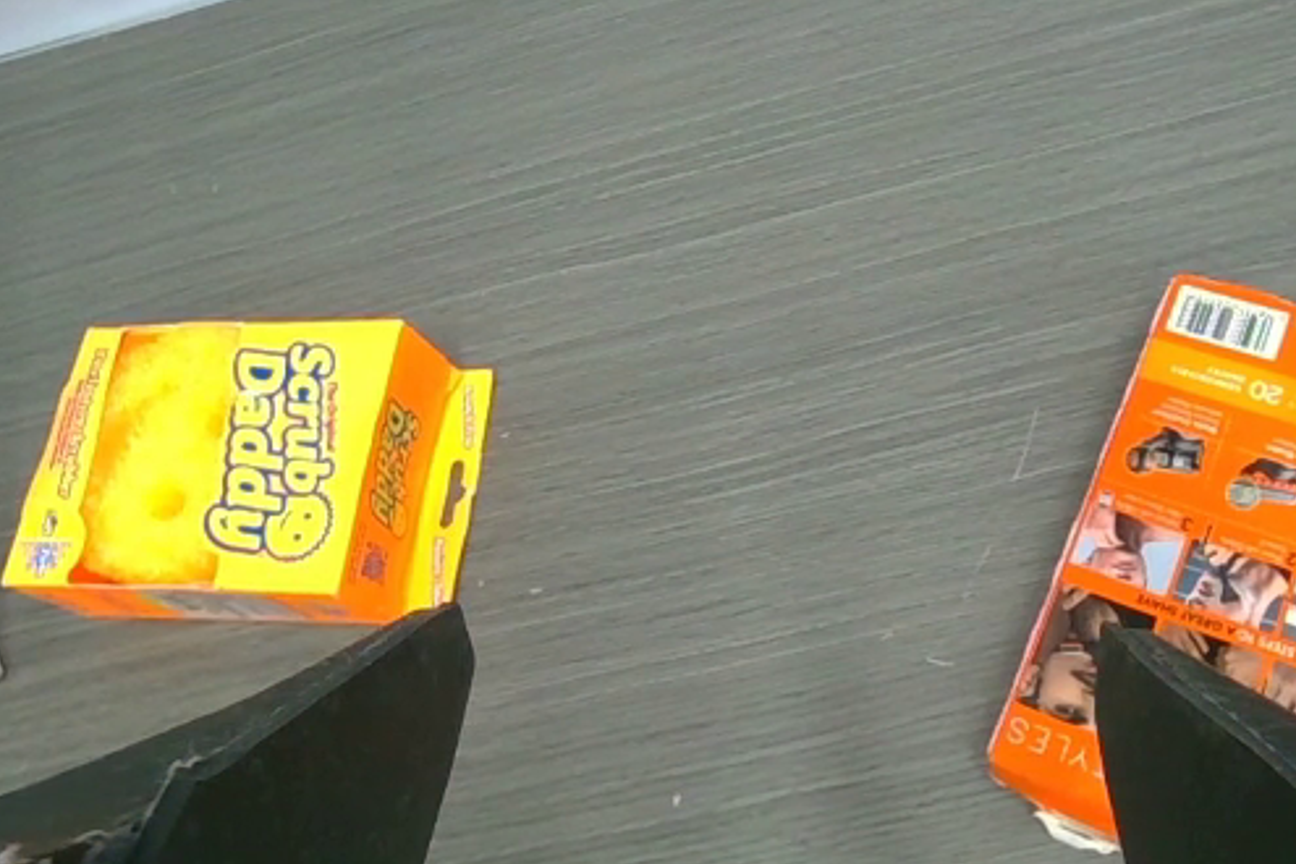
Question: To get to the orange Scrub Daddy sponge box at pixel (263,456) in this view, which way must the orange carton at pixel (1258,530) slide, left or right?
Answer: Left

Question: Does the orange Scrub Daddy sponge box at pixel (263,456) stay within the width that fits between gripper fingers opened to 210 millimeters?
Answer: Yes

